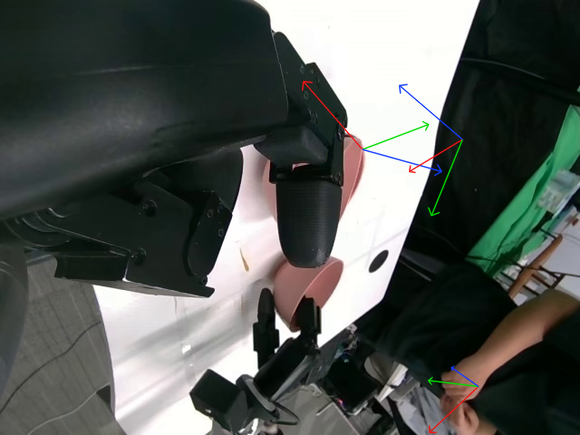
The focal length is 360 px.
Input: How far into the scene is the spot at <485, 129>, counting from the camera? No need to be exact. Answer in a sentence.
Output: Its depth is about 83 cm.
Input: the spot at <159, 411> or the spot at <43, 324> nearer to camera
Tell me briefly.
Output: the spot at <159, 411>
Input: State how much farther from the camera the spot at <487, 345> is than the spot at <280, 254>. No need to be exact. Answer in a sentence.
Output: It's 35 cm farther away.
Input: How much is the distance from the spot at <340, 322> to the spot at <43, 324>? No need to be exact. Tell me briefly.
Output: Looks like 93 cm.
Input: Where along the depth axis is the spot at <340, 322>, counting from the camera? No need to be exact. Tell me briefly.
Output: Approximately 79 cm.
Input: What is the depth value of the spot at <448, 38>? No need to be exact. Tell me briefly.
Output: Somewhere near 45 cm.
